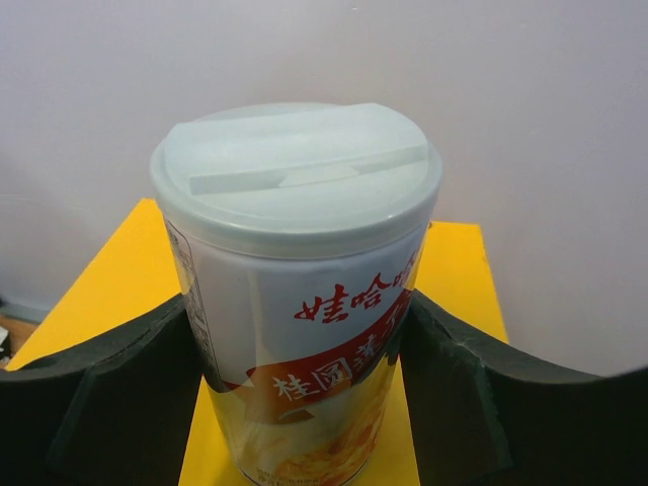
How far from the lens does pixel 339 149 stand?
0.090 meters

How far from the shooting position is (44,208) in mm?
490

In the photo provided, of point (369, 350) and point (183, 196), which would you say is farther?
point (369, 350)

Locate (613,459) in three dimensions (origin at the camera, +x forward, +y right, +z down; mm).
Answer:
(43, 32, 24)

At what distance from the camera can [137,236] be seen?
0.838ft

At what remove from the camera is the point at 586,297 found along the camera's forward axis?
36.6 centimetres

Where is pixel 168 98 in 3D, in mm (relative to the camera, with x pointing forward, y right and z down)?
(346, -135, -125)

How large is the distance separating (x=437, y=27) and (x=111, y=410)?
281 mm

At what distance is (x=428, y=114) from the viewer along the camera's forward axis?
0.298 m

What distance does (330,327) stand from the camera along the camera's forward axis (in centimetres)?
8.6

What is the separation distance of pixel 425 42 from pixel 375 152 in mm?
221

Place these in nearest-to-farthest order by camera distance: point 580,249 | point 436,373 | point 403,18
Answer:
point 436,373 < point 403,18 < point 580,249

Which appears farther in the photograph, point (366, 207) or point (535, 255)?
point (535, 255)

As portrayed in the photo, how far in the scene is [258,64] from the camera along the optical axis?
0.306 m

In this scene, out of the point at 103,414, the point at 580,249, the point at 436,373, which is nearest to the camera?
the point at 103,414

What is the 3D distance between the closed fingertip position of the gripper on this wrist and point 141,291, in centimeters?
11.9

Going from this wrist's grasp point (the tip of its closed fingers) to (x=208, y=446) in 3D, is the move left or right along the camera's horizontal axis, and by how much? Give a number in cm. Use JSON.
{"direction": "left", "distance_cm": 3.9}

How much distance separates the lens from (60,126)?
1.301 feet

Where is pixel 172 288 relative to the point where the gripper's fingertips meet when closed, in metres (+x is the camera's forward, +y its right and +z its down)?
(0.073, -0.077, 0.007)

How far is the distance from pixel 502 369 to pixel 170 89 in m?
0.350

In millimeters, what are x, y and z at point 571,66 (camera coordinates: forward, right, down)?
(254, 163, -114)

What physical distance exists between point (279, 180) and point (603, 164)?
30.3 cm

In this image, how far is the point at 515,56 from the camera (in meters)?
0.259

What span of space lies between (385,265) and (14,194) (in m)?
0.570

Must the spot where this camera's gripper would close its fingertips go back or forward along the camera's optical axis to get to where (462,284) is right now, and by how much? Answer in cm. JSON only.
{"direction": "forward", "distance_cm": 7.1}

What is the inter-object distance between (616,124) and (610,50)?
0.051 metres

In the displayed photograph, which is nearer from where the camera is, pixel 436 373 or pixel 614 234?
pixel 436 373
